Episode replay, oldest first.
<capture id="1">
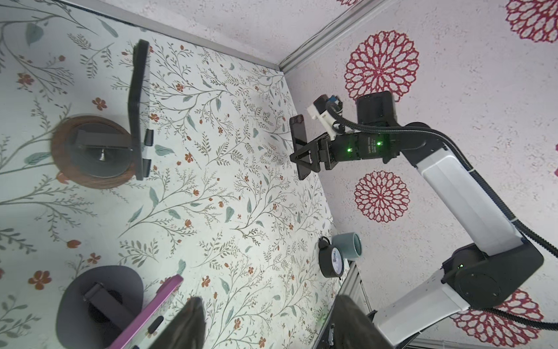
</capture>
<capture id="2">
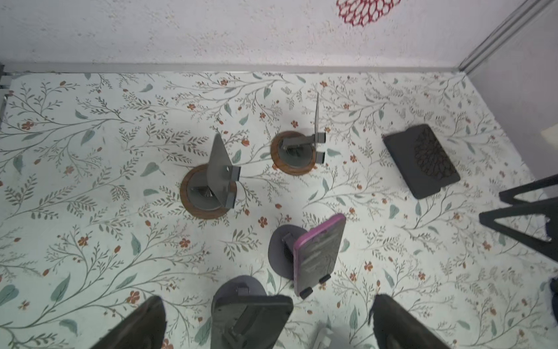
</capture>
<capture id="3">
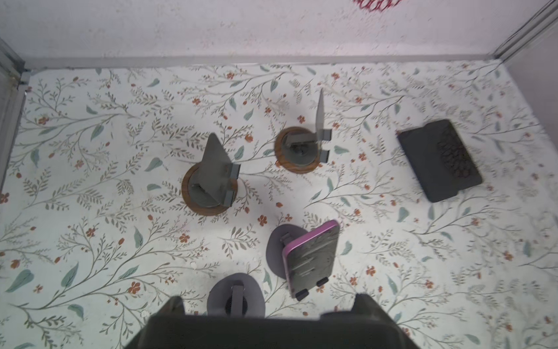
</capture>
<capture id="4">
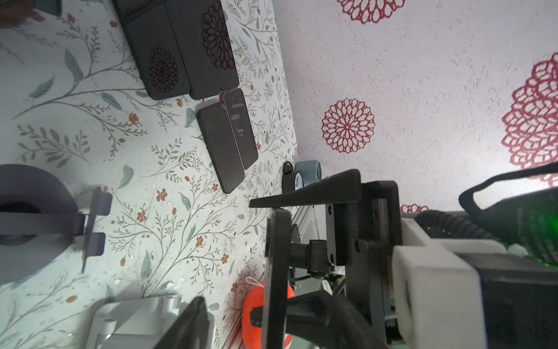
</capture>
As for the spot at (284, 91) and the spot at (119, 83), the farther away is the spot at (284, 91).
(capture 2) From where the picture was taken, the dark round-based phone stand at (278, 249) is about 14.2 inches away.
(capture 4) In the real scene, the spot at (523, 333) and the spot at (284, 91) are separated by 27.2 inches, point to point.
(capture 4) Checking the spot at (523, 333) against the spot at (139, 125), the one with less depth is the spot at (523, 333).
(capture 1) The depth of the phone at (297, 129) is 23.1 inches.
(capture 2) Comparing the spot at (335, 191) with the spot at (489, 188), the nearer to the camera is the spot at (335, 191).
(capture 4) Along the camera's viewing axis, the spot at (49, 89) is 7.7 inches out.
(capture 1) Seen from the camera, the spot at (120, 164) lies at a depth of 11.6 inches.
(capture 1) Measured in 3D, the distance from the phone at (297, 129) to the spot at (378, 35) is 15.4 inches.
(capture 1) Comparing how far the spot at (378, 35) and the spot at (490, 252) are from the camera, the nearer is the spot at (490, 252).
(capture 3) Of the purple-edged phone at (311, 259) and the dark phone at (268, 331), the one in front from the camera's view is the dark phone.
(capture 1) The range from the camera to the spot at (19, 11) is 10.4 inches.
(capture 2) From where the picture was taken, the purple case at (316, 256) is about 10.7 inches away.
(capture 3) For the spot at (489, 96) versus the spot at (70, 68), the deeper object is the spot at (489, 96).
